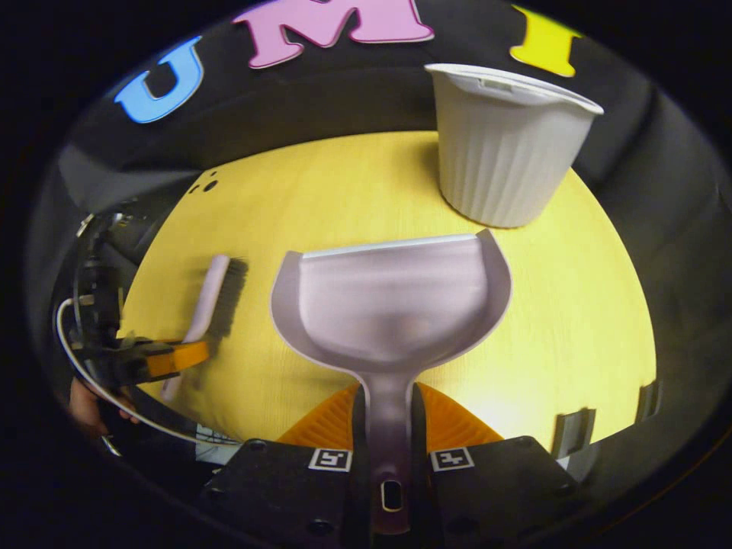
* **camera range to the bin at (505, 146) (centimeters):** 20
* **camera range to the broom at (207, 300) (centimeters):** 29
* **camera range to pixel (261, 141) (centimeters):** 54
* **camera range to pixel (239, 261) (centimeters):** 42
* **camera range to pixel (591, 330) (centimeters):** 22
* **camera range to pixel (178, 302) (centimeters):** 41
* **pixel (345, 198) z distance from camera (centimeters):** 43
